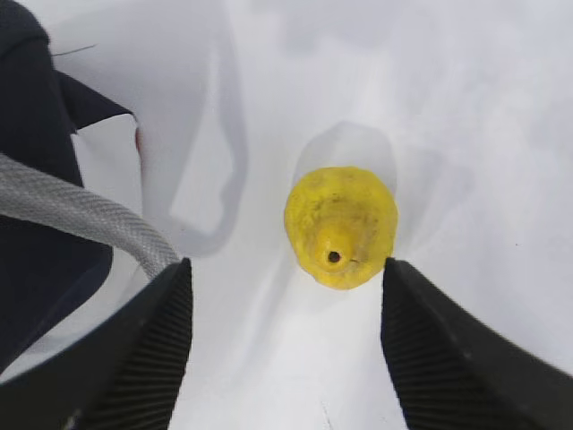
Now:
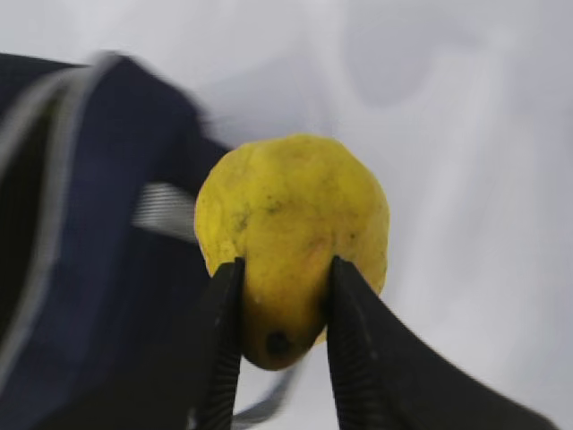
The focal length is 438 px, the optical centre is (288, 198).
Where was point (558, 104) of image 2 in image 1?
[456, 67]
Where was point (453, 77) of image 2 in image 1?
[353, 31]
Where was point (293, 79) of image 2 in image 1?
[171, 19]
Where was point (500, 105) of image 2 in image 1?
[401, 65]
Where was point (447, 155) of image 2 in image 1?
[346, 118]
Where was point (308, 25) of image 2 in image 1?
out of view
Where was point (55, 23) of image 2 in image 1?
out of view
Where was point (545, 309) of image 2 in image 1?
[438, 280]
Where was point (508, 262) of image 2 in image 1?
[404, 232]
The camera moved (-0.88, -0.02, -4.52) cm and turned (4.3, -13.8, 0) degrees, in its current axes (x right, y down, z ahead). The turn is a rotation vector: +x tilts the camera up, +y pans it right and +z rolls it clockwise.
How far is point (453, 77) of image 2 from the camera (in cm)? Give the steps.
In image 1: (353, 31)
Lens distortion: small
With the camera's turn undone = (353, 31) rotated by (-4.3, 13.8, 0) degrees = (464, 58)
Shift in y = 58 - 77 = -19 px
Pixels from centre = 58 - 198 = -140 px
Depth = (focal length · move down - pixels from centre · move ahead) / shift = (438 · (-0.02) - (-140) · (-4.52)) / (-19) = (-8.76 - 632.8) / (-19) = -641.56 / (-19) = 33.8 cm
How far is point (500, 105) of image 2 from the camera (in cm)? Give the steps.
In image 1: (401, 65)
Lens distortion: small
With the camera's turn undone = (401, 65) rotated by (-4.3, 13.8, 0) degrees = (520, 89)
Shift in x = 520 - 500 = 20 px
Pixels from centre = 520 - 288 = 232 px
Depth = (focal length · move right - pixels from centre · move ahead) / shift = (438 · (-0.88) - 232 · (-4.52)) / 20 = (-385.44 - (-1048.64)) / 20 = 663.2 / 20 = 33.2 cm
